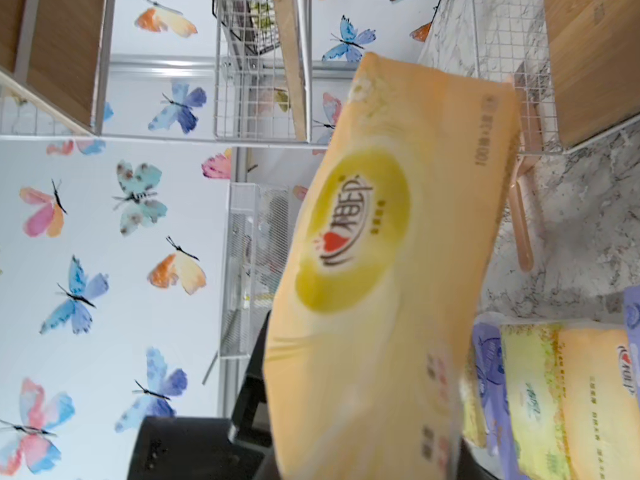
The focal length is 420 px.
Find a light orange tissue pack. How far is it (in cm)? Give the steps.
Location: (368, 341)
Opposite edges: (274, 302), (469, 337)
Apparent size = sqrt((469 - 274)^2 + (337 - 302)^2) = 198 px
True size ≈ 3.7 cm
Depth = focal length * true size / apparent size = 420 * 3.7 / 198 = 7.8 cm
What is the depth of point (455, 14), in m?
0.674
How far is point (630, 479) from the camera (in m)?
0.258
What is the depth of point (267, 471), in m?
0.069
